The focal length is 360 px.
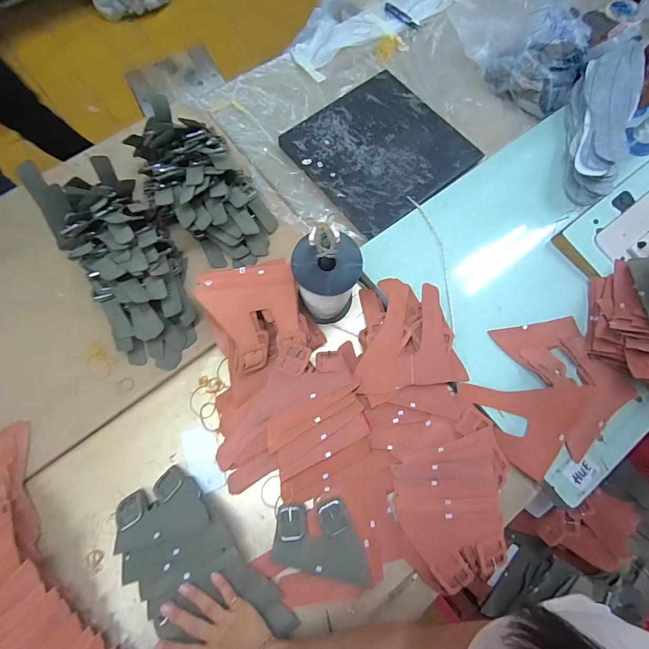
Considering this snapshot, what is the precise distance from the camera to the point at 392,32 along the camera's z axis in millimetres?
864

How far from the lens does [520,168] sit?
2.390 feet

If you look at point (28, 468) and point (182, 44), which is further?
point (182, 44)

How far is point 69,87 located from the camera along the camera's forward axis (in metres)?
1.74

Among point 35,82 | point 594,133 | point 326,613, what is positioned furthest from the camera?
point 35,82

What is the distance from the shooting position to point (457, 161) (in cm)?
73.6

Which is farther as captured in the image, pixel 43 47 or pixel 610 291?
pixel 43 47

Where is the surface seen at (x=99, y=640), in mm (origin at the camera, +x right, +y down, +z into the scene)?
(-307, 431, 496)

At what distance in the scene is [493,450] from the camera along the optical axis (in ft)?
1.88

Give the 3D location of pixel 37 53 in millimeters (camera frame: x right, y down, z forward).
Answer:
(-1419, -1338, 1798)

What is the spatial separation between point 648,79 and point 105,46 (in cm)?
226.4

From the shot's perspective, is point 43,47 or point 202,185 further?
point 43,47

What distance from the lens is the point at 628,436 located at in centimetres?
57.1

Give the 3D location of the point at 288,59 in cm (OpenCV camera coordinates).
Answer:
(-8.4, -61.5, 84.5)

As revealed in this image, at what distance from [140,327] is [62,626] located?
419 mm

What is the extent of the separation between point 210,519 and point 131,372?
11.07 inches

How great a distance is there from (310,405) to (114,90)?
1987 millimetres

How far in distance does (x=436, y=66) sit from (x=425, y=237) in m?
0.45

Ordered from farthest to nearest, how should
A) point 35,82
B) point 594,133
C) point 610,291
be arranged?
point 35,82 > point 594,133 > point 610,291

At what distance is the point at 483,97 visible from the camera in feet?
2.64

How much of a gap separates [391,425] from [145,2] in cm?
240.7

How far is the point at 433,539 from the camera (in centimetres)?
53.4

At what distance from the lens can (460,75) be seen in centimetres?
81.1
